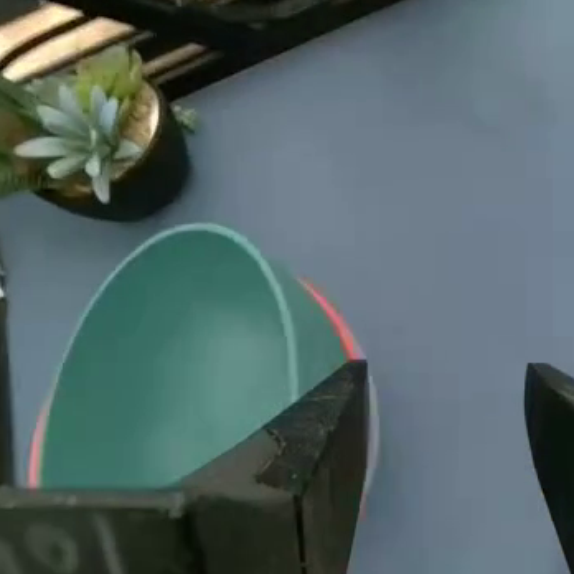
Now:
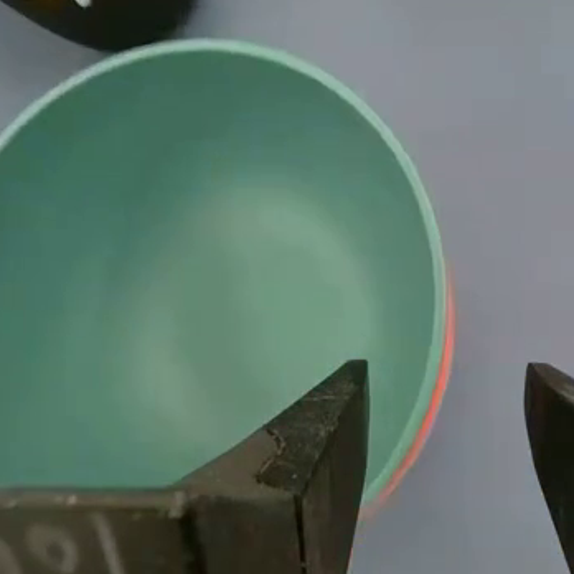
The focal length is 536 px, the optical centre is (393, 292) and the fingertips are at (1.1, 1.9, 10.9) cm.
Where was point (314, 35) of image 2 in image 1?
[279, 199]
